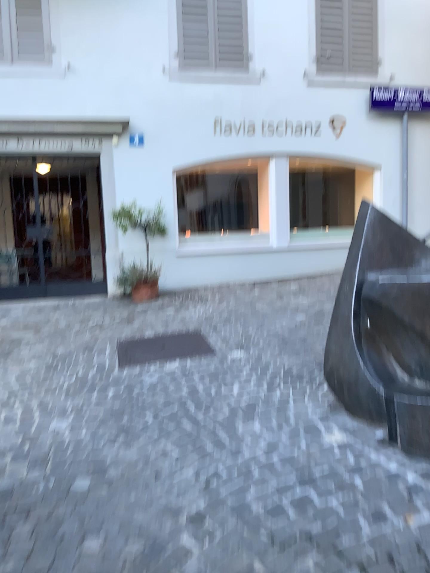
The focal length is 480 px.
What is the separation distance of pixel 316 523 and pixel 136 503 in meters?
0.78

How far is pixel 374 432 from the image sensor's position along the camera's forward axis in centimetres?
243

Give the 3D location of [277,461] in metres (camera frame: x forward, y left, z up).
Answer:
(2.31, -0.31, -0.87)

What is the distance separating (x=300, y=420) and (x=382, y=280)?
35.9 inches

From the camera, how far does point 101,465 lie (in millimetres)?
2420

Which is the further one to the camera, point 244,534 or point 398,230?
point 398,230

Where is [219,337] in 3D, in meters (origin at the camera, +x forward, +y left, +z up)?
(4.34, -0.05, -0.52)

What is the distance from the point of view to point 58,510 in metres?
2.05

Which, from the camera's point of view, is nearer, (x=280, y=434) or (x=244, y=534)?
(x=244, y=534)

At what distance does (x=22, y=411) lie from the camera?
320cm

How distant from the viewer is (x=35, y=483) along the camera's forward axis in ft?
7.64

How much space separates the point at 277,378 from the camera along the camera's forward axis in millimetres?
3336

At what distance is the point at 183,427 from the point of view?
2746 mm

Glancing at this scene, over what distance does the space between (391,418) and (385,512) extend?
0.54 meters

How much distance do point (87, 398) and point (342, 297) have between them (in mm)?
1869

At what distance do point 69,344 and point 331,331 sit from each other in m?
2.53

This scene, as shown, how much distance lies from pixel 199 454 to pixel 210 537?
55cm

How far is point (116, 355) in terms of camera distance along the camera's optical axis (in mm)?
3910

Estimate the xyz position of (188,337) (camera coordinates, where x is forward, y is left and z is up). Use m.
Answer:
(4.23, 0.23, -0.51)

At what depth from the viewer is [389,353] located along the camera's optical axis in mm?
2393
